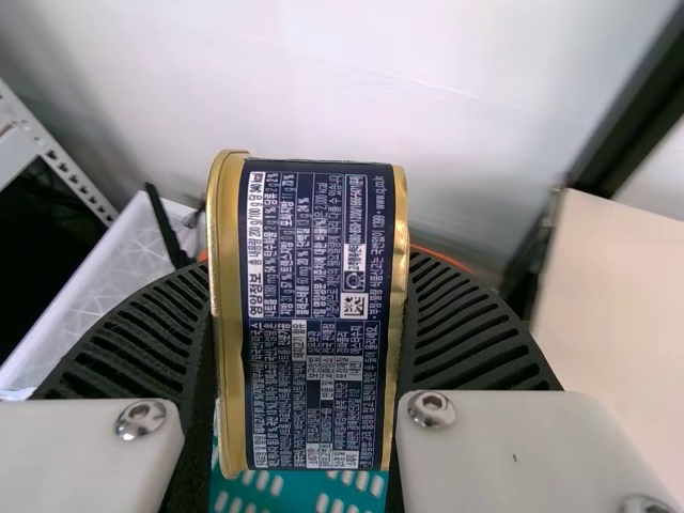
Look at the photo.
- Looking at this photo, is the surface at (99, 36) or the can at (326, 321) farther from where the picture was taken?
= surface at (99, 36)
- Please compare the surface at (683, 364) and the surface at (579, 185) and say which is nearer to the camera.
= surface at (683, 364)
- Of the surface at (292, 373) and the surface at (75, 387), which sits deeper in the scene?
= surface at (292, 373)
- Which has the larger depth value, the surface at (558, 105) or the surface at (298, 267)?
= surface at (558, 105)
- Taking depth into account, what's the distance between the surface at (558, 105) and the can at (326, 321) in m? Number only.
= 0.379
